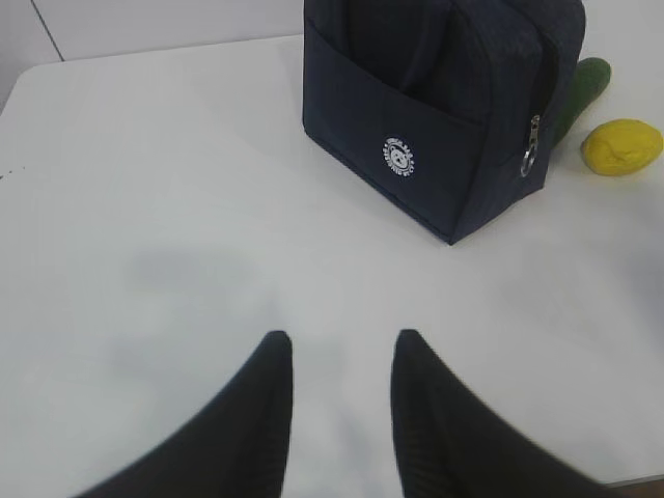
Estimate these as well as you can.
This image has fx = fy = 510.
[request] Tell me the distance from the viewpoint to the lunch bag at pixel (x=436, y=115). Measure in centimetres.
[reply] 36.5 centimetres
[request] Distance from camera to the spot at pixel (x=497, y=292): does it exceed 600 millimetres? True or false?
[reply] False
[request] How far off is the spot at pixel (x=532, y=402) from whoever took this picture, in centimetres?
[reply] 35.3 centimetres
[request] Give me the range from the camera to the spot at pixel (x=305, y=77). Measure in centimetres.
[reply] 49.4 centimetres
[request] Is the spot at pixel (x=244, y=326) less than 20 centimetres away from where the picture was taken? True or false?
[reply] False
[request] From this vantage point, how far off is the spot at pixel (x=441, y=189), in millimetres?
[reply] 404 millimetres
